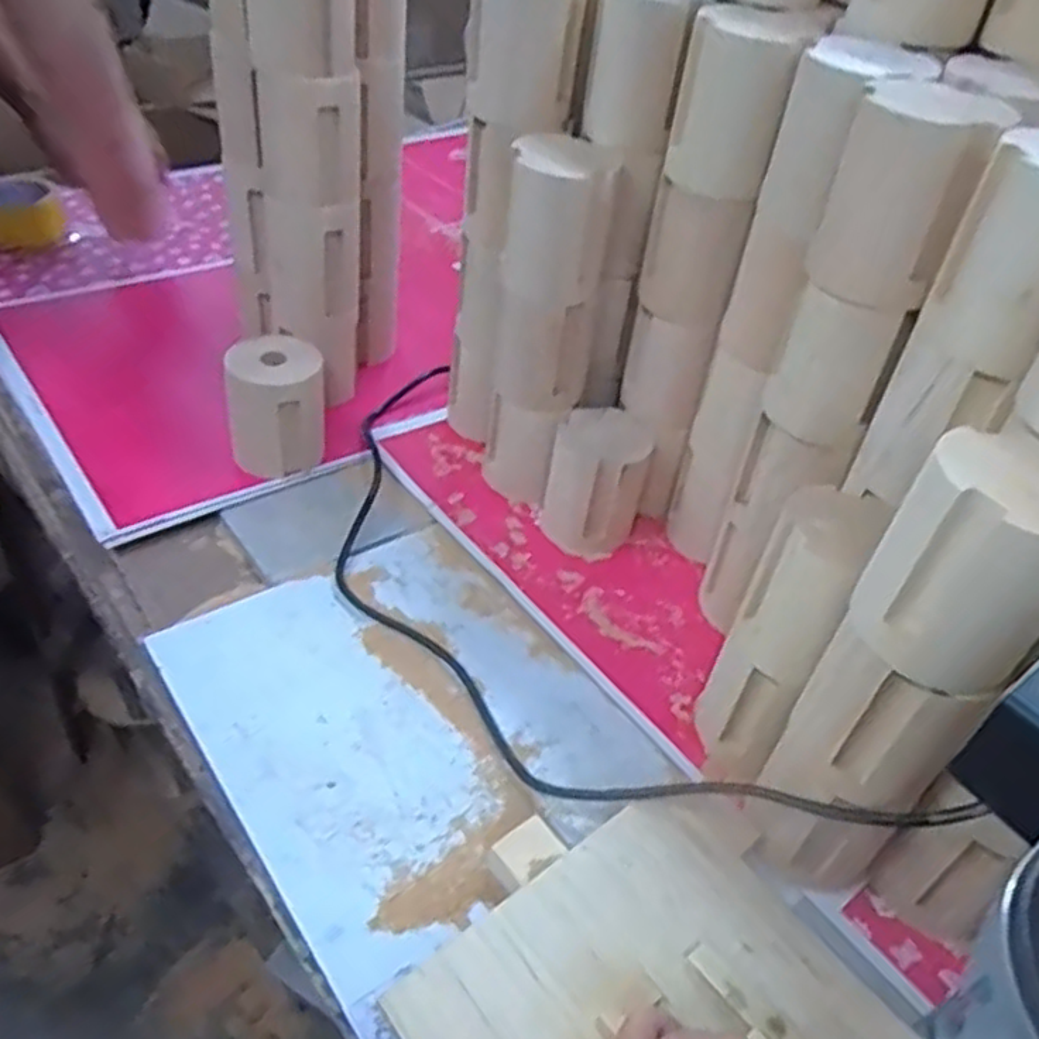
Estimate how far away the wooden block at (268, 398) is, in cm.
75.4
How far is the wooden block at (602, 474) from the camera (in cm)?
73.5
